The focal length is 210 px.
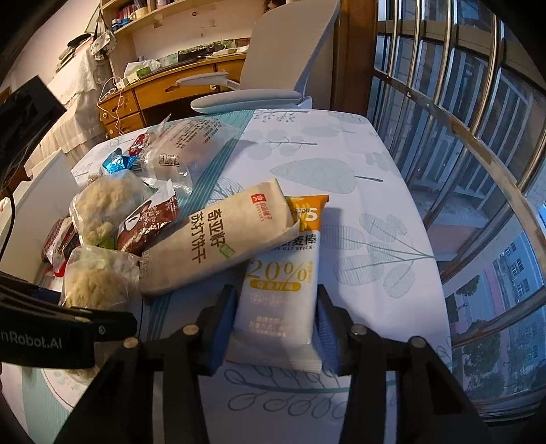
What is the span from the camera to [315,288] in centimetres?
10.9

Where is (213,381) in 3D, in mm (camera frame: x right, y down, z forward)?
(-36, 86, 98)

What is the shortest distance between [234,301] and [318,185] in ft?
0.435

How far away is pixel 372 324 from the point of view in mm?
114

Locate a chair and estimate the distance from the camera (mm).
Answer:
(273,68), 503 mm

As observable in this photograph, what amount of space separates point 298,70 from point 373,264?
20.56 inches

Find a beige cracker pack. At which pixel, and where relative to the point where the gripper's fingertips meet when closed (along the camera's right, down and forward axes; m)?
[212,242], offset (-0.039, -0.032, -0.004)

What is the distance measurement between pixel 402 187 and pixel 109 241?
0.294 m

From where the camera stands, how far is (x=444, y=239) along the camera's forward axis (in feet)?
3.117

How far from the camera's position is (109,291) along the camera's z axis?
4.06 inches

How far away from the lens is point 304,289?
4.27 inches

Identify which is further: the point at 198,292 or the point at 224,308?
the point at 198,292

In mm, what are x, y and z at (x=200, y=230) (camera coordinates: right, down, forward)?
(-50, -3, 135)

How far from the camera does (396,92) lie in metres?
0.398

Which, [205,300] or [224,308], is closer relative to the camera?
[224,308]

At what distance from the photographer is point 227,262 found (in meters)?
0.116

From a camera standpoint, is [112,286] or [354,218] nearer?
[112,286]

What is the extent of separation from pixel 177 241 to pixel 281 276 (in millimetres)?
78

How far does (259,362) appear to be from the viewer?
100 mm
